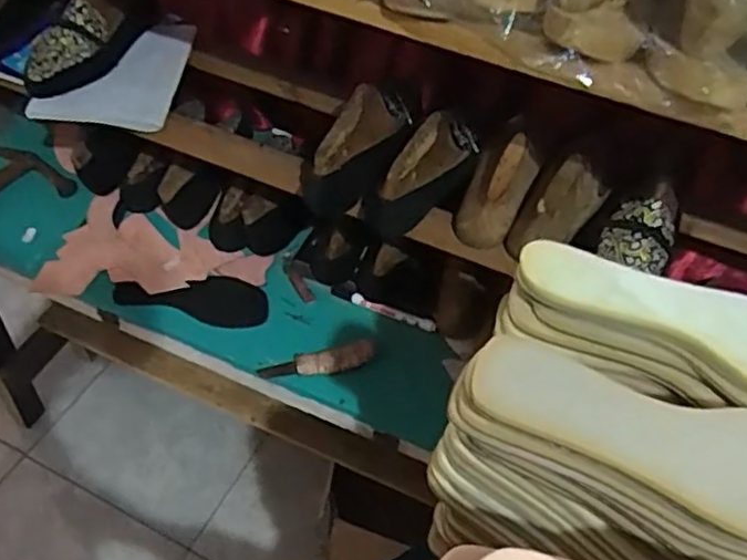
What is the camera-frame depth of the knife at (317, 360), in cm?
86.3
